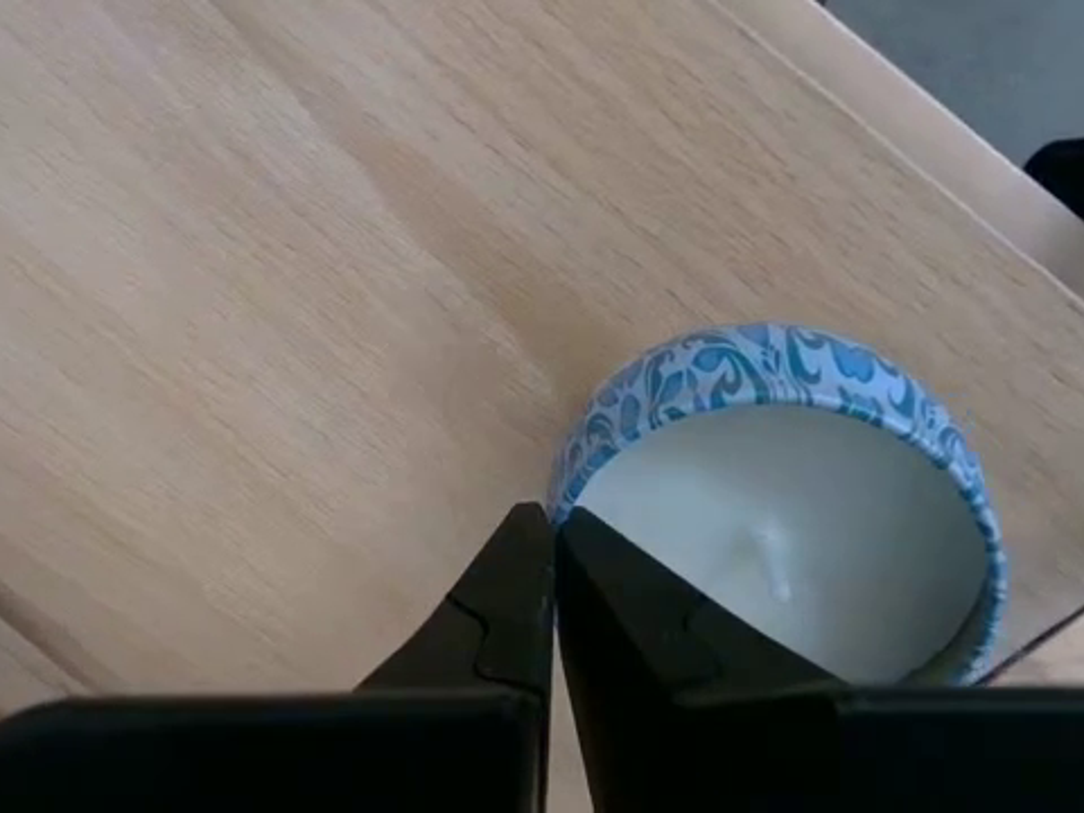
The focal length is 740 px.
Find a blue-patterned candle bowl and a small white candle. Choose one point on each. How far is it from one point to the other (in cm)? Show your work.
Blue-patterned candle bowl: at (766, 455), depth: about 9.8 cm
Small white candle: at (782, 504), depth: about 10.3 cm
Difference in the image plane: about 0.8 cm
Depth difference = 10.3 - 9.8 = 0.5 cm
Straight-line distance = sqrt(difference in the image plane^2 + depth difference^2) = sqrt(0.8^2 + 0.5^2) = 0.9 cm
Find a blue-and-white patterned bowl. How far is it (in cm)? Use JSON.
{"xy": [753, 364], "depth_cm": 9.2}
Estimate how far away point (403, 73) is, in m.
0.126
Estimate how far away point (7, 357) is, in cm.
16.2
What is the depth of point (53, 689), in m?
0.397
